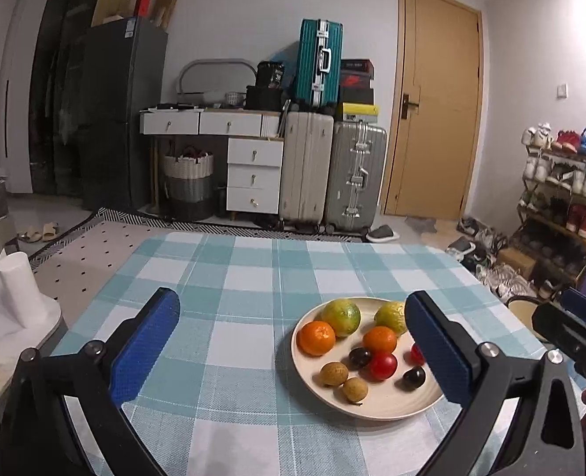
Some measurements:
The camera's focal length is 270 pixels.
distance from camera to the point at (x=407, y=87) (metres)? roughly 2.074 metres
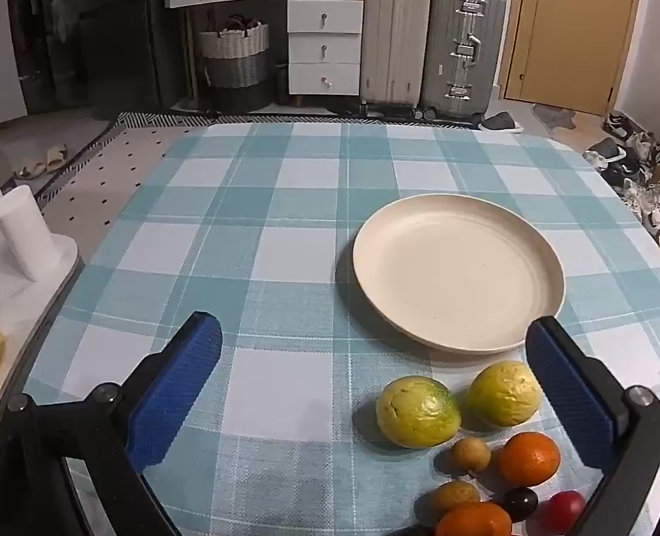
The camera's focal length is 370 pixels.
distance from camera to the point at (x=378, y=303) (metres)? roughly 0.353 metres
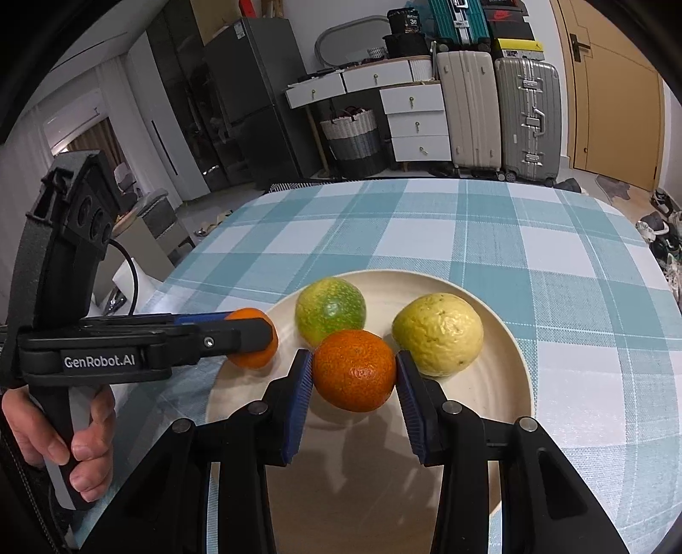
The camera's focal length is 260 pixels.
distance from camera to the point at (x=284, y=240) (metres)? roughly 0.322 metres
